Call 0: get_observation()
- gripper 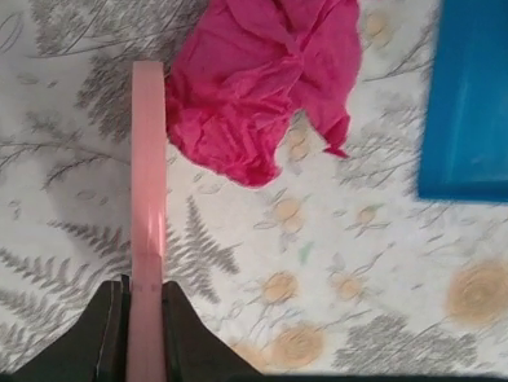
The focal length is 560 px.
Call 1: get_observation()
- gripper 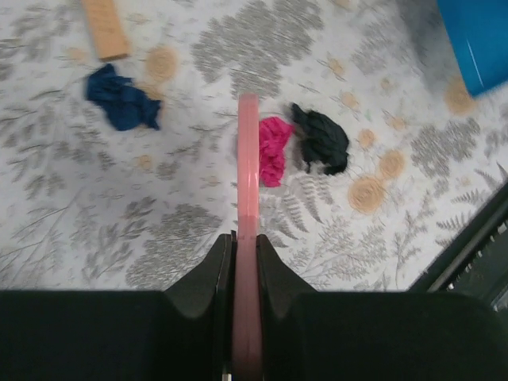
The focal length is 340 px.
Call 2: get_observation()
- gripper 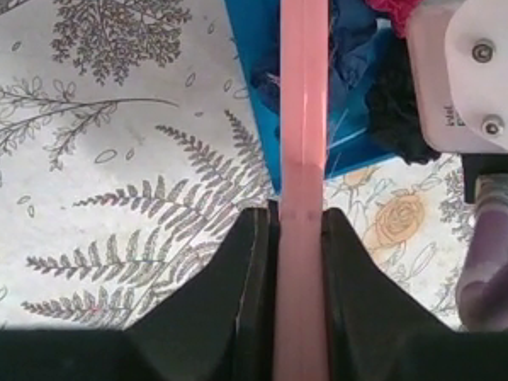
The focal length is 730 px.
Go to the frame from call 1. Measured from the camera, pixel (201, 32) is 313 mm away.
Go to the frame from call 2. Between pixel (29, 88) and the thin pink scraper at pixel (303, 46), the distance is 165 mm.
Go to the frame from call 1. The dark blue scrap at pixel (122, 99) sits 291 mm from the camera.
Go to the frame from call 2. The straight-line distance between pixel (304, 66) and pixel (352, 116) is 182 mm.
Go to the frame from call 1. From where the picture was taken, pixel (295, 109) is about 324 mm away.
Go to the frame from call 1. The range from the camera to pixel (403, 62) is 348 mm.
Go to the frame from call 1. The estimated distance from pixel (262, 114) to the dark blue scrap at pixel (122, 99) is 127 mm.
